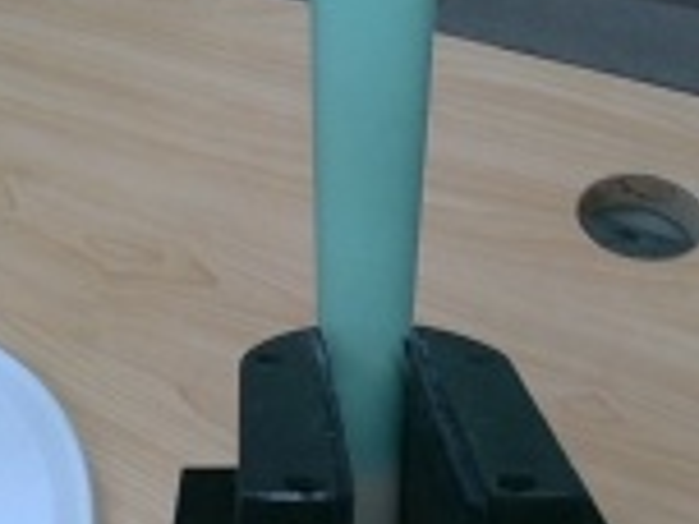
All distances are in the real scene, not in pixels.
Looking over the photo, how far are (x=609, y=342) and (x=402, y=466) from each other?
0.889 feet

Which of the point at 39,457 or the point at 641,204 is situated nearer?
the point at 39,457

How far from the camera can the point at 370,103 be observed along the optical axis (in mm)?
90

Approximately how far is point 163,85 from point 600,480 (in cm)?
27.4

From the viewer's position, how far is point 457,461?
81mm

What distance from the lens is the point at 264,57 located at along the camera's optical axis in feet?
1.60

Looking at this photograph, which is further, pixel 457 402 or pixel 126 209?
pixel 126 209

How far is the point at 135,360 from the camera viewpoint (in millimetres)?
355

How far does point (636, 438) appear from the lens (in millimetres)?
330

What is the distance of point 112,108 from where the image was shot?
18.16 inches

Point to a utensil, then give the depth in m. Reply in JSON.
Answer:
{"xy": [374, 75], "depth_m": 0.089}

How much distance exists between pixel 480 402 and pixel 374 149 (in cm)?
2.4

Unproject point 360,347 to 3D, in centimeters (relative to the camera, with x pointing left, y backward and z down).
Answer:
(-0.1, -9.8, 0.8)

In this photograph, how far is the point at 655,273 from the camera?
1.258ft

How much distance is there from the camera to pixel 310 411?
0.09 m

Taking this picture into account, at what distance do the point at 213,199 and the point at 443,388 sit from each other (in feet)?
1.10

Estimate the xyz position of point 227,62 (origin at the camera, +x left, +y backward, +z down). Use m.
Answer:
(0.059, -0.485, -0.095)

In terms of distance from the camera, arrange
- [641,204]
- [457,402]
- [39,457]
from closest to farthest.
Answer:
[457,402], [39,457], [641,204]
